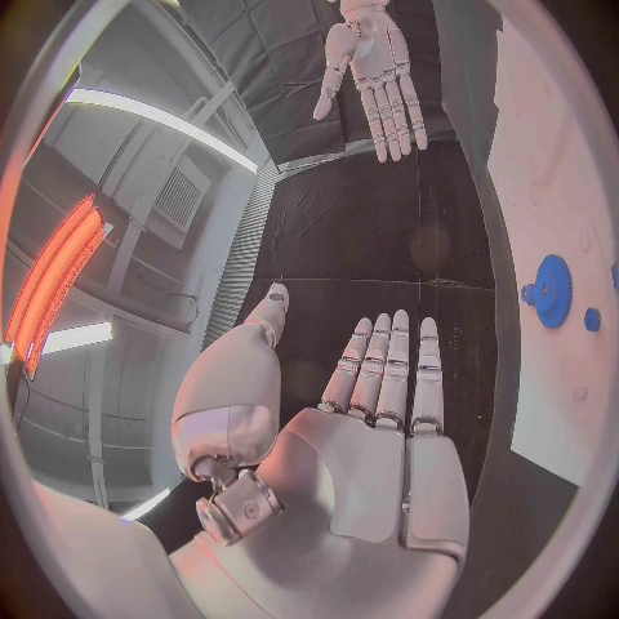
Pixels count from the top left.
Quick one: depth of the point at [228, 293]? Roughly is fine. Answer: 1.31 m
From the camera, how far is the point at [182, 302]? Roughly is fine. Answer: 1.58 m
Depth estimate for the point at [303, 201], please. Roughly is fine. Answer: 1.15 m
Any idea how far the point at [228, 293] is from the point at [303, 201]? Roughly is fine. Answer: 0.81 m
